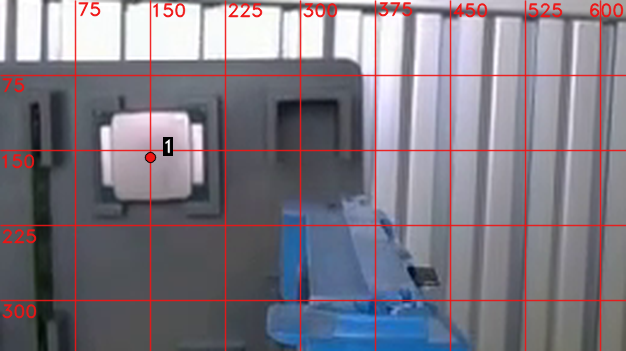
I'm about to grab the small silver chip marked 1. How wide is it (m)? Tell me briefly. About 0.051 metres across.
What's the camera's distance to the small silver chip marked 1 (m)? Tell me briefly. Depth: 0.453 metres.
